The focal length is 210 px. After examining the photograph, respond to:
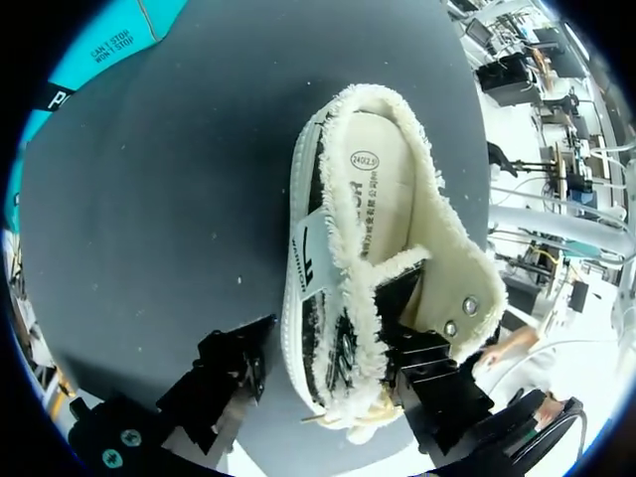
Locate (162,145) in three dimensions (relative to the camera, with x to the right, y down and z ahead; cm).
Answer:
(-11.0, -6.8, 9.9)

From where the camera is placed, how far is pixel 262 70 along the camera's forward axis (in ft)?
0.356

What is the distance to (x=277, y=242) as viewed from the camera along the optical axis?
14.0cm

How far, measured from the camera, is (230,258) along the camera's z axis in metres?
0.132

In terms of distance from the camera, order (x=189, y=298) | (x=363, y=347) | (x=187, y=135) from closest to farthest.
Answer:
1. (x=363, y=347)
2. (x=187, y=135)
3. (x=189, y=298)

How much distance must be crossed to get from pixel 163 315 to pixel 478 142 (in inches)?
14.90

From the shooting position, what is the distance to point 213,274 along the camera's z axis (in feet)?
0.426

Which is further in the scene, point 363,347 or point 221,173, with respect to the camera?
point 221,173

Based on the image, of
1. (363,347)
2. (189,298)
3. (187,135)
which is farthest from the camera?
(189,298)

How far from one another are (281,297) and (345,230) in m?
0.091

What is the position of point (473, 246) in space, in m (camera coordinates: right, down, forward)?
(0.075, 0.001, 0.086)

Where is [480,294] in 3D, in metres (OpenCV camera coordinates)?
(0.074, 0.023, 0.077)

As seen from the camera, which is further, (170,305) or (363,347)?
(170,305)

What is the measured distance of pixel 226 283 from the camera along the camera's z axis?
134mm

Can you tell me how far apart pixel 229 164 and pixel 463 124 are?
0.250m

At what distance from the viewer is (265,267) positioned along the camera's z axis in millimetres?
141

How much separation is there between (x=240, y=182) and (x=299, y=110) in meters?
0.065

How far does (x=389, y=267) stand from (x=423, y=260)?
0.087 ft

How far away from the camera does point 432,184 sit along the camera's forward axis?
104mm

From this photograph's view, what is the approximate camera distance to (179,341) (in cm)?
12.8

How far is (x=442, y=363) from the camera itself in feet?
0.206

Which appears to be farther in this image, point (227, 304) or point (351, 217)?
point (227, 304)

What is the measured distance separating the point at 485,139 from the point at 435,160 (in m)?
0.133
